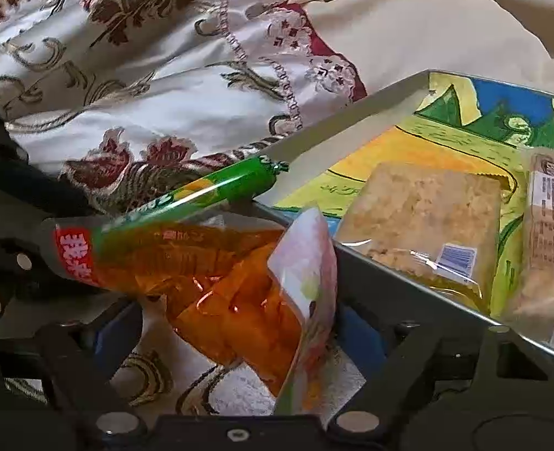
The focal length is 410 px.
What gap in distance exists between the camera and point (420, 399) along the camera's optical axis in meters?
0.07

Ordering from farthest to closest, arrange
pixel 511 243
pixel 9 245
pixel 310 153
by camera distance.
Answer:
pixel 310 153, pixel 511 243, pixel 9 245

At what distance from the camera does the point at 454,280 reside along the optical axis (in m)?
0.15

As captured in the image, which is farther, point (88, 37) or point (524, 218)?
point (88, 37)

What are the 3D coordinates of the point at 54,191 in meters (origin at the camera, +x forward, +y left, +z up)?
(0.183, 0.111, 0.016)

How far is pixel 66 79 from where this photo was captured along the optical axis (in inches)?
12.18

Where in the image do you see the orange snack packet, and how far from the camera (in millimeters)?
(223,282), 135 millimeters

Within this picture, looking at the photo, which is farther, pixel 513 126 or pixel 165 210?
pixel 513 126

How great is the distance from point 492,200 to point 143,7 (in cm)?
34.5

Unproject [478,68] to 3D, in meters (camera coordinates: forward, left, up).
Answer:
(0.329, -0.191, 0.142)

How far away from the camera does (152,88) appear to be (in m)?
0.28

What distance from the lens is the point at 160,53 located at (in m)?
0.38

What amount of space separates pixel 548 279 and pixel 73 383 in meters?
0.15

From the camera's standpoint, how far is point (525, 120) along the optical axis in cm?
28.0

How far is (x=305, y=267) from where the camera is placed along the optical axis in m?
0.12

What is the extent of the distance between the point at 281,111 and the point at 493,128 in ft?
0.57

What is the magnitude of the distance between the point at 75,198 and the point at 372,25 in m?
0.33

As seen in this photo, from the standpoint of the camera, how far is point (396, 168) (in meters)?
0.23
